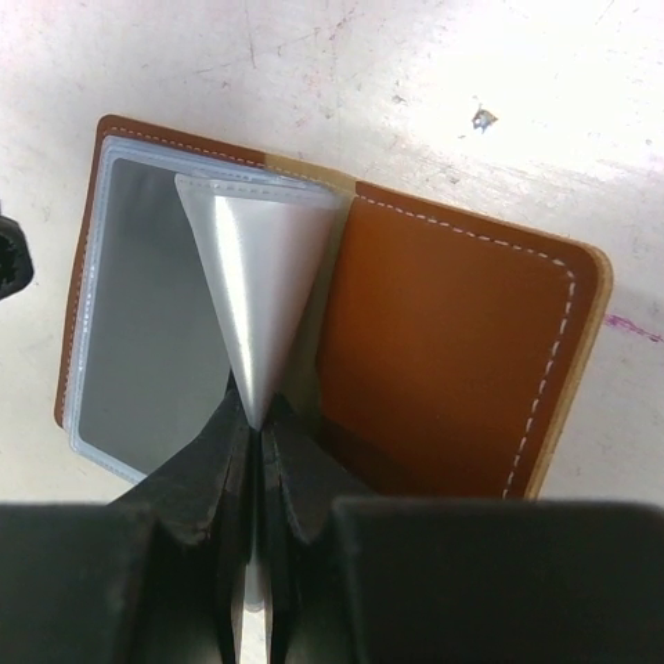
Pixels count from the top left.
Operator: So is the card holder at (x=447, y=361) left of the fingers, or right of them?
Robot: Pretty sure it's right.
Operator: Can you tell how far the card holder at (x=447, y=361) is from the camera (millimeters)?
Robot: It's roughly 120 millimetres from the lens.
